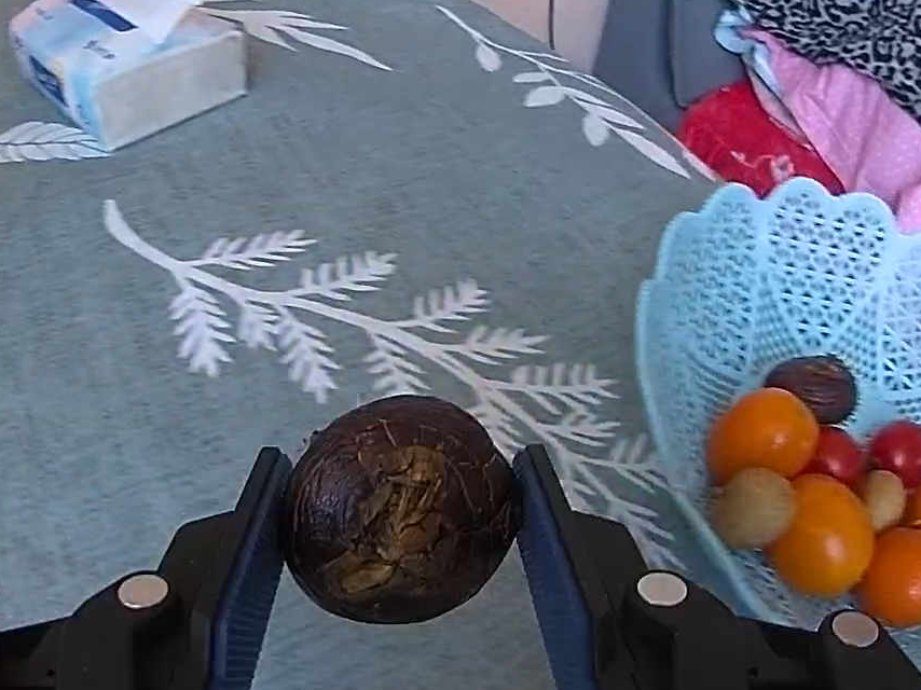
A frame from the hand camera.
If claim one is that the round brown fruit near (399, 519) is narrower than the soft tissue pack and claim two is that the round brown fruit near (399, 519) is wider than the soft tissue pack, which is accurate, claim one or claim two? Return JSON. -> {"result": "claim one"}
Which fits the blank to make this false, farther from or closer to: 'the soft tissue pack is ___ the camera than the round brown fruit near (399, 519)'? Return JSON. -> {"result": "closer to"}
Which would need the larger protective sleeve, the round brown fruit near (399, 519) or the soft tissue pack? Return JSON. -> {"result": "the soft tissue pack"}
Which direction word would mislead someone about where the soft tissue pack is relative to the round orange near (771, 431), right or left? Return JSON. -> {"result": "right"}
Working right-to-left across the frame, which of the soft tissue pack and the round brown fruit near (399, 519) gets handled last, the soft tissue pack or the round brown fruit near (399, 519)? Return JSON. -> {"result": "the soft tissue pack"}
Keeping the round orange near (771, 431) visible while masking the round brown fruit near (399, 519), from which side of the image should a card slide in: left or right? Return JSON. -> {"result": "left"}
